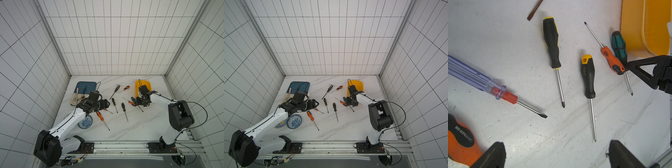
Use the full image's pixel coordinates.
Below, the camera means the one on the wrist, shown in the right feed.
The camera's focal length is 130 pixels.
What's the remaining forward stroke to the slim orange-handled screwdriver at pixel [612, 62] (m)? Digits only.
0.233

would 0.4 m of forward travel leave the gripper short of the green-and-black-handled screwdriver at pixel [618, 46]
No.

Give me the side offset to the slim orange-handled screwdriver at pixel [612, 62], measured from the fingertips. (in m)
0.147 right

